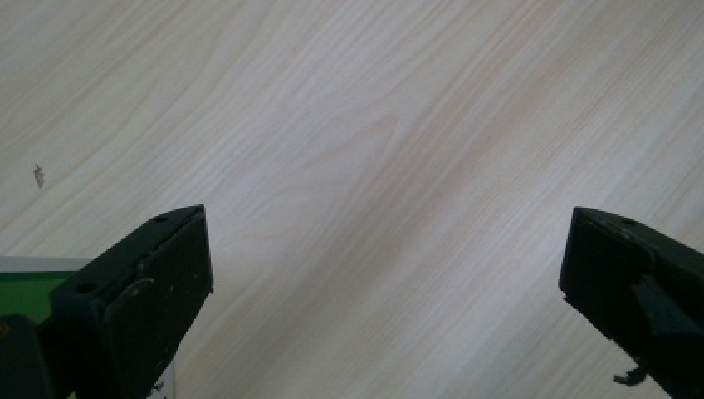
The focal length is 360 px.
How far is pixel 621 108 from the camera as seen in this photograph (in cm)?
23.0

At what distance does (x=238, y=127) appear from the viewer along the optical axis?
0.236m

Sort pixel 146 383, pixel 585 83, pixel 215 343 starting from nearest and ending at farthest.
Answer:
pixel 146 383 < pixel 215 343 < pixel 585 83

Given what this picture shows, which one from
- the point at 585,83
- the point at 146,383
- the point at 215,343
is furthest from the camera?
the point at 585,83

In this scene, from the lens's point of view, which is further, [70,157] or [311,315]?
[70,157]

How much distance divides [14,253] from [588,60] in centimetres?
39.2

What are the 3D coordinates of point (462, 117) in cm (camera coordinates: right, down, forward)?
(7.1, -5.3, 23.3)

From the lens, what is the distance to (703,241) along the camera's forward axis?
0.216 metres

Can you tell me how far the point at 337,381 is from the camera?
0.208 m

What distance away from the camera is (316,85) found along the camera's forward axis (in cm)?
23.9

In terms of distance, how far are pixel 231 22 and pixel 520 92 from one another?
0.202 metres

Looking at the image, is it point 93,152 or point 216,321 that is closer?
point 216,321

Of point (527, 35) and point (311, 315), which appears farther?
point (527, 35)

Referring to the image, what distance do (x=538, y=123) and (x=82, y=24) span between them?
32.1 centimetres

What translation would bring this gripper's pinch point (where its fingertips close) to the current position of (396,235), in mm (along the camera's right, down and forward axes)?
(17, 14, 108)

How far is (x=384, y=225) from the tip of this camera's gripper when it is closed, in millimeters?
110

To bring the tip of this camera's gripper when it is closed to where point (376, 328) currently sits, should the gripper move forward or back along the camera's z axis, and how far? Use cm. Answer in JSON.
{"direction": "forward", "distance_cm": 9.9}

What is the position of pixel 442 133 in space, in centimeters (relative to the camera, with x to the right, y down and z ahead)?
(5.8, -4.2, 23.1)

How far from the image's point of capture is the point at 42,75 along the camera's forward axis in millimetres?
247

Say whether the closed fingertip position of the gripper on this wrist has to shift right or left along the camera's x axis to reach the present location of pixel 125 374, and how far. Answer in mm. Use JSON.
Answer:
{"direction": "left", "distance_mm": 47}

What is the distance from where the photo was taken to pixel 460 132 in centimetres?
23.1

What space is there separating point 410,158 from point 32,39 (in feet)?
0.909

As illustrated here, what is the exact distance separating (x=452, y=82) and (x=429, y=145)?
4.6 centimetres

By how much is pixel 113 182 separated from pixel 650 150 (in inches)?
13.52

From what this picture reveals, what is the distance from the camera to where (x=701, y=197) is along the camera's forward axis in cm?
22.0

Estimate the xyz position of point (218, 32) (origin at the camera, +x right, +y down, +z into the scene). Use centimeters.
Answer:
(-9.3, -11.6, 24.8)

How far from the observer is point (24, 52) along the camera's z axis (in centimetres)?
25.0
